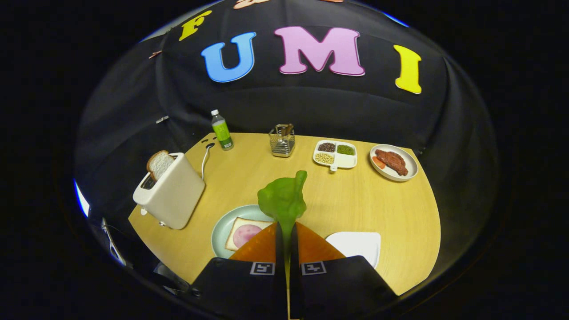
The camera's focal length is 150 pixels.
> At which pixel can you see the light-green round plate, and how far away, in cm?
x=222, y=226, 30.7 cm
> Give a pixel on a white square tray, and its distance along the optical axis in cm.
x=360, y=245, 25.3 cm
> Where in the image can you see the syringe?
syringe not found
